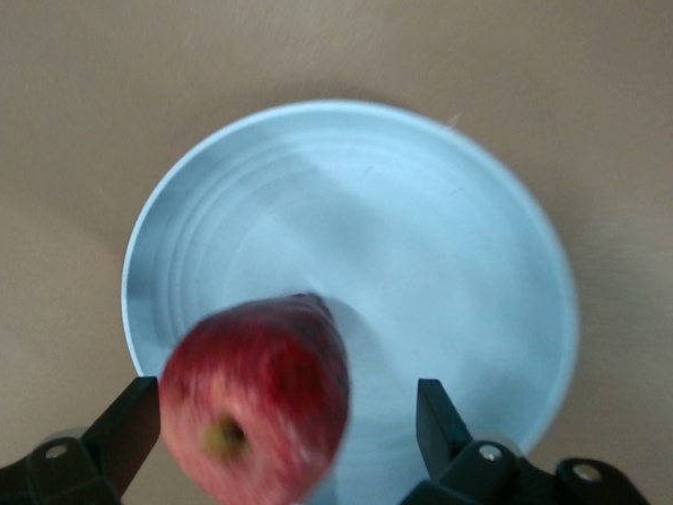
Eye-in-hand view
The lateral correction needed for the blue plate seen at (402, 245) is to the right.
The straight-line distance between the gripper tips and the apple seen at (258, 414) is 0.8 in.
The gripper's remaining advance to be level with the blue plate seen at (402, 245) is 1.7 in.
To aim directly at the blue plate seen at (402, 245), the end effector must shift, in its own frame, up.
